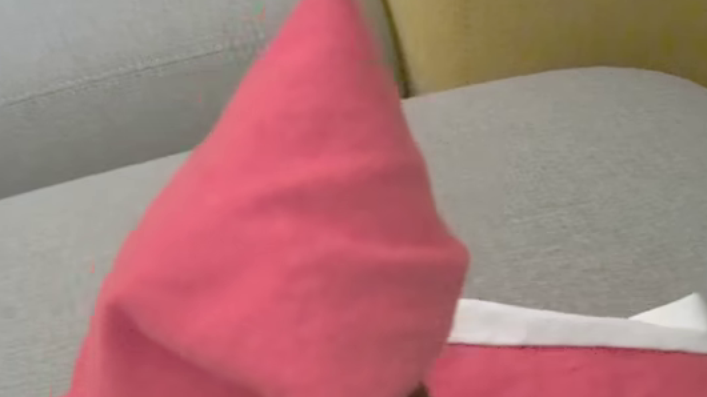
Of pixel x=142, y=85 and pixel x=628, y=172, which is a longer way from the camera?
Of pixel x=142, y=85 and pixel x=628, y=172, the more distant from the viewpoint is pixel x=142, y=85.
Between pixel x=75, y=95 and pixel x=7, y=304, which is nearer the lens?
Between pixel x=7, y=304 and pixel x=75, y=95, the one closer to the camera is pixel x=7, y=304.
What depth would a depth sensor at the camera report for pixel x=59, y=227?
Pixel x=59, y=227 lies at roughly 13.6 inches from the camera.
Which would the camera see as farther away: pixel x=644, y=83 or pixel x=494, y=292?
From the camera's viewpoint, the farther of pixel x=644, y=83 and pixel x=494, y=292 is pixel x=644, y=83.
